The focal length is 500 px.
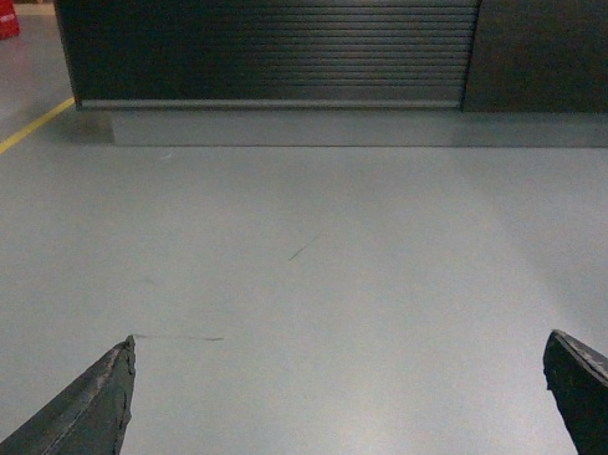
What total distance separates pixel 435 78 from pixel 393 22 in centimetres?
23.3

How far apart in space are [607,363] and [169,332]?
3.119 ft

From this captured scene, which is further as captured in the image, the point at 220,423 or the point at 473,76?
the point at 473,76

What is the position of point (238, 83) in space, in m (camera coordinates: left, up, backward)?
(0.224, 0.490, -1.707)

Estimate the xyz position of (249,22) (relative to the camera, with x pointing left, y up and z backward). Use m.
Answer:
(0.176, 0.659, -1.616)

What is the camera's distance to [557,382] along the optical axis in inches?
3.62

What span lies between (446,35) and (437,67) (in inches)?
4.02

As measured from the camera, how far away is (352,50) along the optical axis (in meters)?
1.653

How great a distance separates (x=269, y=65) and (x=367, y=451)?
1296 millimetres

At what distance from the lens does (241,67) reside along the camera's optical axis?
5.518ft

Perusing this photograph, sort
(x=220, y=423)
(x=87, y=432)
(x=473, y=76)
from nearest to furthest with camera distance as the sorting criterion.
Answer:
(x=87, y=432), (x=220, y=423), (x=473, y=76)

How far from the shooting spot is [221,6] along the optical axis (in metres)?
1.595

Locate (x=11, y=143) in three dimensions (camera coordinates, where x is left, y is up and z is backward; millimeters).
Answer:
(1124, 324, -1889)

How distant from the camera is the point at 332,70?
5.524 feet

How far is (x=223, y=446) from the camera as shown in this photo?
0.752m

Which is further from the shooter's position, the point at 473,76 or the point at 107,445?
the point at 473,76

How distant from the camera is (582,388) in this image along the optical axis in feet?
0.279

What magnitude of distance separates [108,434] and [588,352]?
0.090 meters

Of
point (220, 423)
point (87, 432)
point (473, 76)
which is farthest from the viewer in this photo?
point (473, 76)

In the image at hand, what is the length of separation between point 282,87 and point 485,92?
0.681 meters

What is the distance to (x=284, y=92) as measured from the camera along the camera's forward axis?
5.640 ft

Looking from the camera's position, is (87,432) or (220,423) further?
(220,423)

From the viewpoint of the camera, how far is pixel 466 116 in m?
1.805
